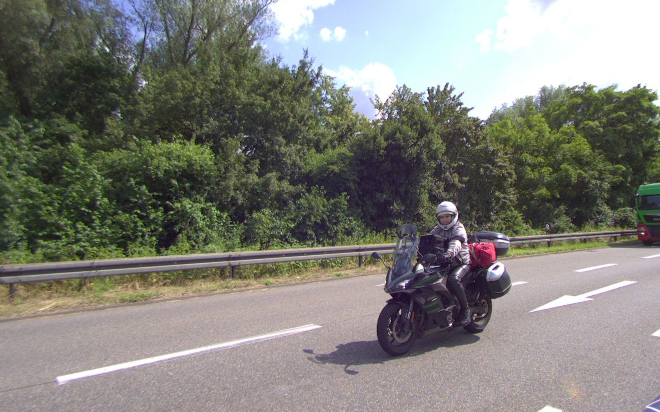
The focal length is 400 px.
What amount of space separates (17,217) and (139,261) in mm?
4555

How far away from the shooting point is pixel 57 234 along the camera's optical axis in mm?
10425

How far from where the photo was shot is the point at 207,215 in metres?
13.0

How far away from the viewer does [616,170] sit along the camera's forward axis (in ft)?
107

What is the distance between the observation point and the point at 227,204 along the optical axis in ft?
45.4

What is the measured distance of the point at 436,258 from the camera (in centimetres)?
442

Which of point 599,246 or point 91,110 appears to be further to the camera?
point 599,246

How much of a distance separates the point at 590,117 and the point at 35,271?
41885mm

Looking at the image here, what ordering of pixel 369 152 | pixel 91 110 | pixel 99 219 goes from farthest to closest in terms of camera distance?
pixel 91 110
pixel 369 152
pixel 99 219

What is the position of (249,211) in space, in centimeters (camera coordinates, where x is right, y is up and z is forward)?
(-295, -21, 1465)

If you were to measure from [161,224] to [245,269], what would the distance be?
11.5ft

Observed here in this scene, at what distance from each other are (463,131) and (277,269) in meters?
14.9

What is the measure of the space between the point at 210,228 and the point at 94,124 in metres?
11.5

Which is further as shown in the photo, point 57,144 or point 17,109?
point 17,109

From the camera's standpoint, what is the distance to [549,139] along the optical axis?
30.2 m

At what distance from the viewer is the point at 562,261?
13669mm

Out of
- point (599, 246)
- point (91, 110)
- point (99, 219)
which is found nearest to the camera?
point (99, 219)

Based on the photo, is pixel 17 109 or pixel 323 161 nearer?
pixel 323 161

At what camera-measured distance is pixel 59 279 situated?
730cm

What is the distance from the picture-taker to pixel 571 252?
57.8 feet

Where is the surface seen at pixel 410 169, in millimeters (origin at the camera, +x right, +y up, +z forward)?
(3681, 1605, 18057)

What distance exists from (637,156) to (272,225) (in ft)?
118

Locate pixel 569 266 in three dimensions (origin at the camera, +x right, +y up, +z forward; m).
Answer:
(7.51, -1.82, 12.23)
